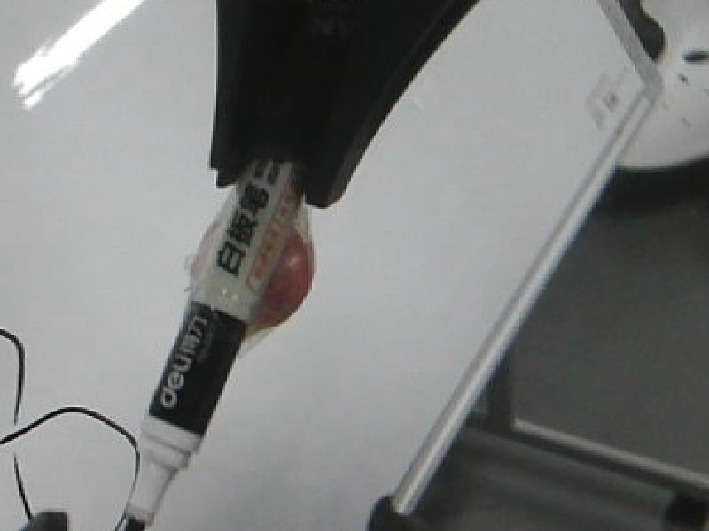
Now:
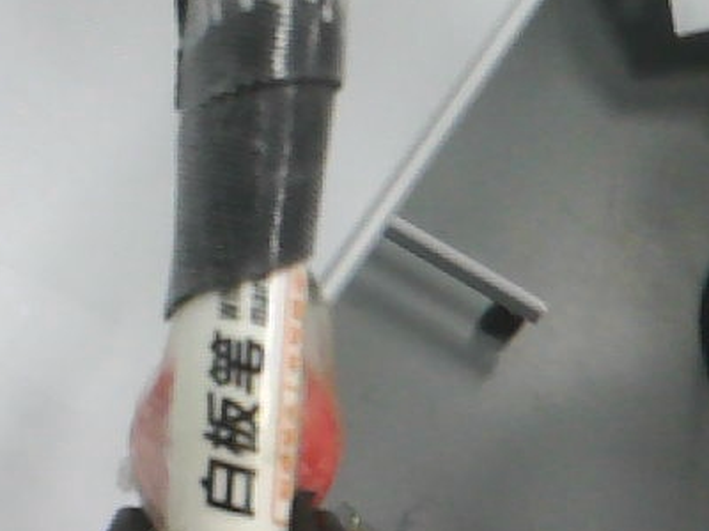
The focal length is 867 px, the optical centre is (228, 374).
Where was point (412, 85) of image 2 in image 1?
[464, 297]
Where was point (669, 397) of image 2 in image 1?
out of view
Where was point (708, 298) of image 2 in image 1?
out of view
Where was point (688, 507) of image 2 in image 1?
out of view
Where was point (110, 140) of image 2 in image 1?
hidden
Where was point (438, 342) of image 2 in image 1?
out of view
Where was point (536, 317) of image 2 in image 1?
out of view
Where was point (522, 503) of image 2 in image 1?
out of view
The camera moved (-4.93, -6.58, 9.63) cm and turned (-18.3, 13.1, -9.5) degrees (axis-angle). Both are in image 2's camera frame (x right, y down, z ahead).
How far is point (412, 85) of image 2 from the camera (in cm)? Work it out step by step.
Match in image 1: (464, 297)
Lens distortion: small
With the camera's turn undone = (464, 297) rotated by (18.3, -13.1, 9.5) degrees = (303, 35)
Shift in x = 303 - 412 = -109 px
Pixels from centre = 303 - 228 = 75 px
Depth = (focal length · move right - pixels from centre · move ahead) / shift = (867 · (-4.93) - 75 · 9.63) / (-109) = (-4274.31 - 722.25) / (-109) = -4996.56 / (-109) = 45.8 cm
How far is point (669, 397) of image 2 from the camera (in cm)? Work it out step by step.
Match in image 1: out of view, so can't triangulate
Depth ≈ 120.9 cm
